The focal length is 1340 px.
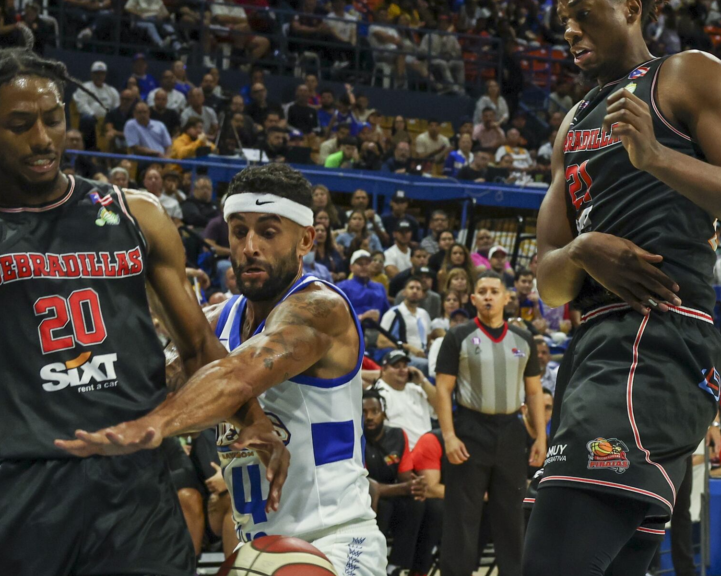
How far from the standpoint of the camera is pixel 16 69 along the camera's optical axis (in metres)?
3.28

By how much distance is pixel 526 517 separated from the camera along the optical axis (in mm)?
10455

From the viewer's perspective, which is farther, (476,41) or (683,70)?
(476,41)

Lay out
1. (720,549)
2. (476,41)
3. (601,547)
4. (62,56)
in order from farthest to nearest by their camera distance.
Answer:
(476,41), (62,56), (720,549), (601,547)

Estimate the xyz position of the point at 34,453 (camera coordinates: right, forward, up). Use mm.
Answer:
(-760, 3103, -387)

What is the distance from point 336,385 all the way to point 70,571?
915 mm

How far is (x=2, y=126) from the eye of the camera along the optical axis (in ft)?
10.7

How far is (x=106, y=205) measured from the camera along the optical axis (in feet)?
11.0

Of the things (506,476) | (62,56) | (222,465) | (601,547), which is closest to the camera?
(601,547)

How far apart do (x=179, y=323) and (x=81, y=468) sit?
0.46m

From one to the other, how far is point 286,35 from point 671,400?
16.4m

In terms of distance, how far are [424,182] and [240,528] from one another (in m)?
12.8

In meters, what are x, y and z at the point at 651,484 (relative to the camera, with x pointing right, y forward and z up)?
(0.65, 3.03, -0.44)

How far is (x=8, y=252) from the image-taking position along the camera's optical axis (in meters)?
3.20

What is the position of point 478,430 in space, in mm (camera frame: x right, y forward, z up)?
(804, 9198, -976)

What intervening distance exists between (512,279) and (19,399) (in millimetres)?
11892

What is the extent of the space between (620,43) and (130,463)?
5.24 feet

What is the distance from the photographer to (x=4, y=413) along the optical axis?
3.14 metres

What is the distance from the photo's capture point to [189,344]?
3384 mm

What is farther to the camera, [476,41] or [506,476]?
[476,41]

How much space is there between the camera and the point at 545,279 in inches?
134

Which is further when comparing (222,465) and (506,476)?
(506,476)

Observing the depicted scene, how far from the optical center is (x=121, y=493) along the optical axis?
10.3 ft
